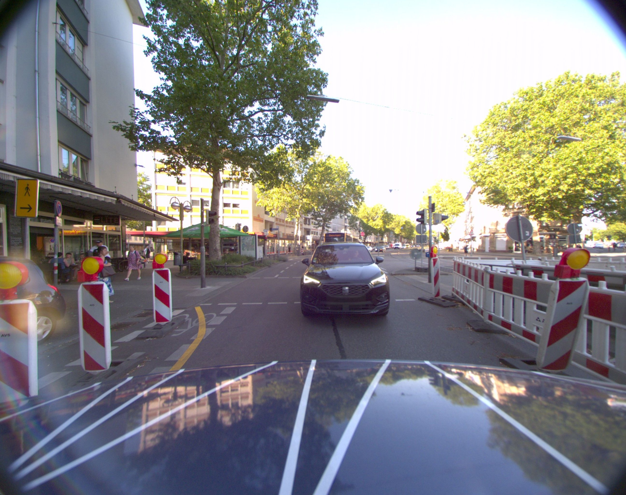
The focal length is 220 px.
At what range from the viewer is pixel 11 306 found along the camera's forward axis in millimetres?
3234

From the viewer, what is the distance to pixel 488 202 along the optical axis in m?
28.9

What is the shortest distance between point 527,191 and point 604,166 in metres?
6.79

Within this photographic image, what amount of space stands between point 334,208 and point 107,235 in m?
35.6

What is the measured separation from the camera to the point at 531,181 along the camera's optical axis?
954 inches

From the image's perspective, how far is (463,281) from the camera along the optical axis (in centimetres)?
508

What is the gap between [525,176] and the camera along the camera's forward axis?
81.3ft

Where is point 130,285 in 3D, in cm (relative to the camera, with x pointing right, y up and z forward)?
(-775, -151, 927)

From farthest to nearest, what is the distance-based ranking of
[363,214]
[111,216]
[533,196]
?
[363,214]
[533,196]
[111,216]

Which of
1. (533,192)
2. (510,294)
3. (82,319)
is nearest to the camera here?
(82,319)

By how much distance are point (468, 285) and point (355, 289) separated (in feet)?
8.91

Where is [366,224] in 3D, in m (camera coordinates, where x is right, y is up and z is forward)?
(17.06, 8.31, 72.27)

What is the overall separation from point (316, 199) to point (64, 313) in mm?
30334

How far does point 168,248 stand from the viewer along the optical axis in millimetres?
37129

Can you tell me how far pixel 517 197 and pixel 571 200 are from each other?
17.6 feet

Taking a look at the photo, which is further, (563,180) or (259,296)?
(563,180)

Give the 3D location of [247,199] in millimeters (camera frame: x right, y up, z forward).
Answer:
(-9975, 7456, 32652)

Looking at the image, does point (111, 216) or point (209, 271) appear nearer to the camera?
point (209, 271)

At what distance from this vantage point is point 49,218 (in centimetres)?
565

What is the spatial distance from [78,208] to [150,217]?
15.1 ft

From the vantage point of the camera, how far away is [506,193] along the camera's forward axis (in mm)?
29229

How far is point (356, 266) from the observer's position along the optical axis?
16.6 ft

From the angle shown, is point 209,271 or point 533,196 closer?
point 209,271
